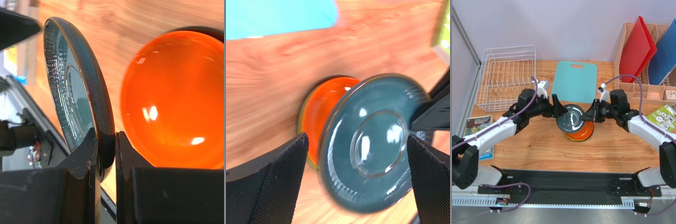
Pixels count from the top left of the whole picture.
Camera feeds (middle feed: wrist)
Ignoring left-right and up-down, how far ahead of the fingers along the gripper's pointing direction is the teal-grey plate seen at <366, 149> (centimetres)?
About 1.8 cm, forward only.
